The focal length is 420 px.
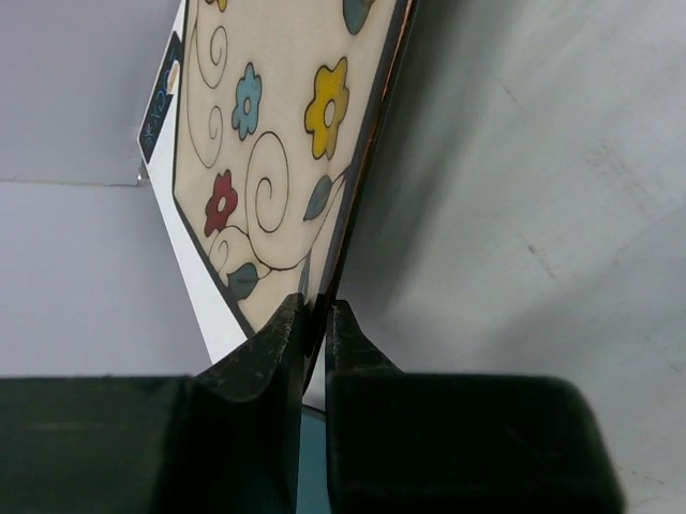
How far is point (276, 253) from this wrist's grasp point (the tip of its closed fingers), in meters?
0.068

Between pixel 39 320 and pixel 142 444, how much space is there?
0.332m

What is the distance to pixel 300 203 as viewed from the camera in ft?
0.638

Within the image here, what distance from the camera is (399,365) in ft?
0.559

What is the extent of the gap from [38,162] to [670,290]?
16.83 inches

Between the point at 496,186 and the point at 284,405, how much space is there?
9.9 cm

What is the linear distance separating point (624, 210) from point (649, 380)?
0.045 m

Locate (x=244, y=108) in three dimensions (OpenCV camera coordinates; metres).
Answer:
(-0.050, -0.085, 0.233)

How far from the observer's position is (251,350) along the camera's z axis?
0.095m

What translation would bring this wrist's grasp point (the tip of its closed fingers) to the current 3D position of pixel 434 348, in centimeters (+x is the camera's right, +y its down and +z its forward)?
(4.3, 1.6, 0.8)

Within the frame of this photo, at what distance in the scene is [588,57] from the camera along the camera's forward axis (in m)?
0.113

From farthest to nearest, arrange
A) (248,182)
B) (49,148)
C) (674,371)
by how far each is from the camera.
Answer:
(49,148) → (248,182) → (674,371)

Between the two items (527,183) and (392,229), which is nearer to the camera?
(527,183)

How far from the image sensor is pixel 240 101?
23.6 centimetres

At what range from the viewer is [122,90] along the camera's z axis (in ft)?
1.121

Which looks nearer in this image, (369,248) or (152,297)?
(369,248)

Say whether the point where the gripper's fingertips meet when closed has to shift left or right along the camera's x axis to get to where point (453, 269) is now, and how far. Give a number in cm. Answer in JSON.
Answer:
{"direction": "right", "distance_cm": 4.7}

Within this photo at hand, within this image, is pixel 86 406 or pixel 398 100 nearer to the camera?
pixel 86 406

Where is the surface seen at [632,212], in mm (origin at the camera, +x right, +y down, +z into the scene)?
(78, -13, 108)

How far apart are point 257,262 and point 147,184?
260mm

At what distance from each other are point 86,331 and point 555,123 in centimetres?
32.5

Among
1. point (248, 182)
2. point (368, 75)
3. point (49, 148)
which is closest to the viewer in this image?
point (368, 75)

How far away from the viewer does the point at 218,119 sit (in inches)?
10.12

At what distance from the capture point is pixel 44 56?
0.296m

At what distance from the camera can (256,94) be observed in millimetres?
223

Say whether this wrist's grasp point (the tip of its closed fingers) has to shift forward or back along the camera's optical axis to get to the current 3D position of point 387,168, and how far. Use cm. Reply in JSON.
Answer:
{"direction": "forward", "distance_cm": 1.9}

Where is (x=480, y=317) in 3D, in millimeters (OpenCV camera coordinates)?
(49, 19, 142)
